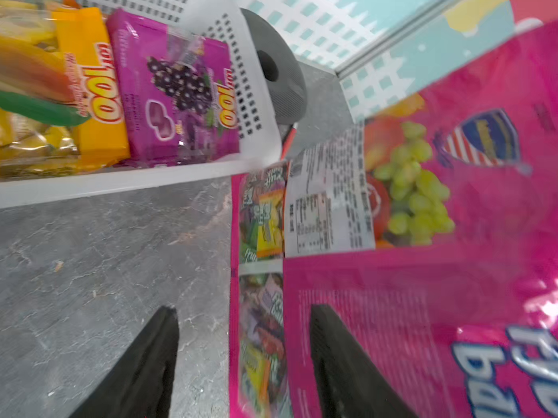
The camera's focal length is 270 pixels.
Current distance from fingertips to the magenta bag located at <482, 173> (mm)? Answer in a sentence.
The magenta bag located at <482, 173> sits 132 mm from the gripper's fingertips.
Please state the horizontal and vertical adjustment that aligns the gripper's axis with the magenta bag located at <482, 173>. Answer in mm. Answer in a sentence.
It's 117 mm right and 28 mm up in the gripper's frame.
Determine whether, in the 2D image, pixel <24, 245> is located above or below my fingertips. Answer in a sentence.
In the 2D image, pixel <24, 245> is above the fingertips.
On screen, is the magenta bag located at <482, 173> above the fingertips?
Yes.
